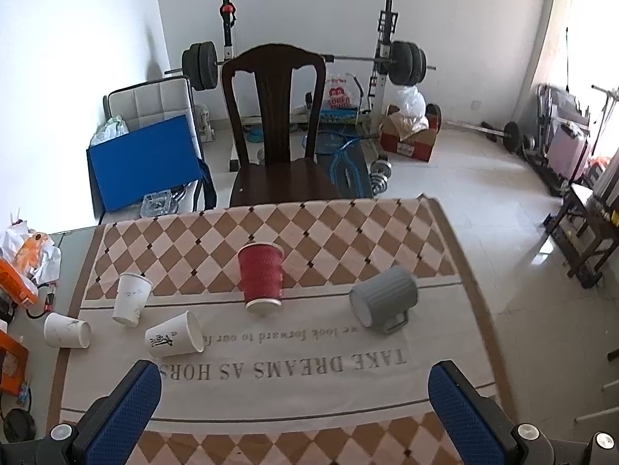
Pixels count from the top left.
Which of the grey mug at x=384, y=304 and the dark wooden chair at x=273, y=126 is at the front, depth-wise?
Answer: The grey mug.
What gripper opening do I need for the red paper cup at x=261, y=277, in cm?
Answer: 7.8 centimeters.
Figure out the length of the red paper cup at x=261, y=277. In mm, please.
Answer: 122 millimeters.
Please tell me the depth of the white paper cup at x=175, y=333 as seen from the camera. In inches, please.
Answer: 20.0 inches.
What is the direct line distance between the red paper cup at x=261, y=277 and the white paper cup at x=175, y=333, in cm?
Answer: 18.0 centimeters.
